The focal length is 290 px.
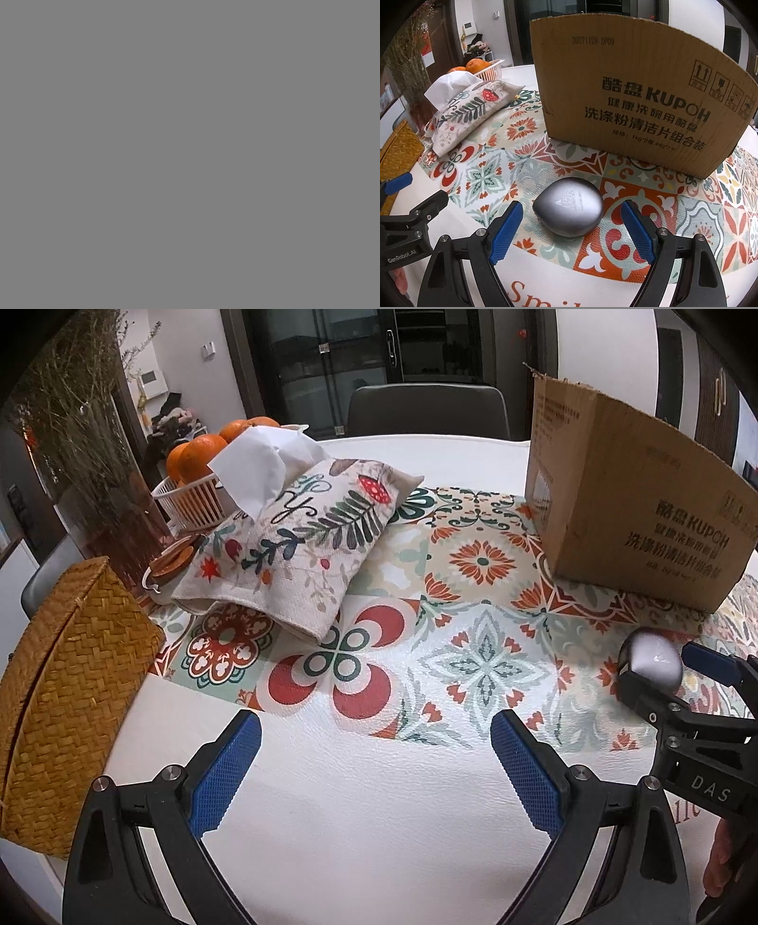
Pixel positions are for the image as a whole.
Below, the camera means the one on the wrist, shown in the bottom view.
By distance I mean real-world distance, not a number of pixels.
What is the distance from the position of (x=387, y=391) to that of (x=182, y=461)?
50.3 centimetres

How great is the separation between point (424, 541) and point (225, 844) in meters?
0.268

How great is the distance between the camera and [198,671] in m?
0.186

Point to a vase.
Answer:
(96,441)

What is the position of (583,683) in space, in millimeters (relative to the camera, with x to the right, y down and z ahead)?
(128, 32, 144)

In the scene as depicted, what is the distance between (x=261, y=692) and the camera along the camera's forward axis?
0.169 metres

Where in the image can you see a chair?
(426, 410)

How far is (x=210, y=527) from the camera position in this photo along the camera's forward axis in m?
0.331

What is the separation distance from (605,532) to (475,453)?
335 mm

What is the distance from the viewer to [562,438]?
0.470 feet

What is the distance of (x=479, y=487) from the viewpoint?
30.7 centimetres

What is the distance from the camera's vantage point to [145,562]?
26.3cm

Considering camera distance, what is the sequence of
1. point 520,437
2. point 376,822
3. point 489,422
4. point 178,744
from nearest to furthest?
point 376,822 < point 178,744 < point 489,422 < point 520,437

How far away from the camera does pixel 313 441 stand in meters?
0.209

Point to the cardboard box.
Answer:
[630, 499]

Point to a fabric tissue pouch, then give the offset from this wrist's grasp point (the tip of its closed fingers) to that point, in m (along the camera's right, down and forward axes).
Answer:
[304, 541], offset (-0.044, -0.090, 0.040)

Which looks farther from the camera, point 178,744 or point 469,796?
point 178,744

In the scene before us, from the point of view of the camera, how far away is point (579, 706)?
13.5 cm

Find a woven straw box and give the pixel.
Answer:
(62, 688)

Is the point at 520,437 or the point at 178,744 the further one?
the point at 520,437

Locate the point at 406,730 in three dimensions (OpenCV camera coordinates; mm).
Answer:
(16, 52, 145)

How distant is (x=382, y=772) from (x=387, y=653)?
0.234 ft
